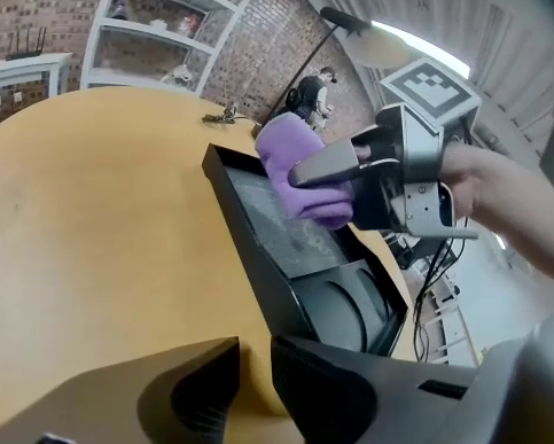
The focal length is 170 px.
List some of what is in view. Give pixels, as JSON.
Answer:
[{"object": "tray", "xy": [289, 242]}]

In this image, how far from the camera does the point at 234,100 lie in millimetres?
2122

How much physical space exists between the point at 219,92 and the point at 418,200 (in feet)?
8.414

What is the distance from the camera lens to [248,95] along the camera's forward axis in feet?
7.167

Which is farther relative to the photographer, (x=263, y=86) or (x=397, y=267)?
(x=263, y=86)

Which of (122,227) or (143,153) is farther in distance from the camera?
(143,153)

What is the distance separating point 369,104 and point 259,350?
215.76 inches

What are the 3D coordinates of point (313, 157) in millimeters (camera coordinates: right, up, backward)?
(36, 62, -165)

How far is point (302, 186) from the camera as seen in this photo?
17.6 centimetres

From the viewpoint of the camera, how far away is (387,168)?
140 mm

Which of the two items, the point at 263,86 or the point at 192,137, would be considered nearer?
the point at 192,137

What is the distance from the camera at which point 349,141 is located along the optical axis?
0.145m

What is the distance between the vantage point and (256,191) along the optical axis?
0.255 m

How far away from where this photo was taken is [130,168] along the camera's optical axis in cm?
15.9

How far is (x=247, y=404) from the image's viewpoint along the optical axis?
0.076m

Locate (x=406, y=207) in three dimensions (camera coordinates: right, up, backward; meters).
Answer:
(0.108, 0.015, -0.130)

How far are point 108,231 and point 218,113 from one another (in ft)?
1.810

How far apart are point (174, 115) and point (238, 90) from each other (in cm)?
229.2
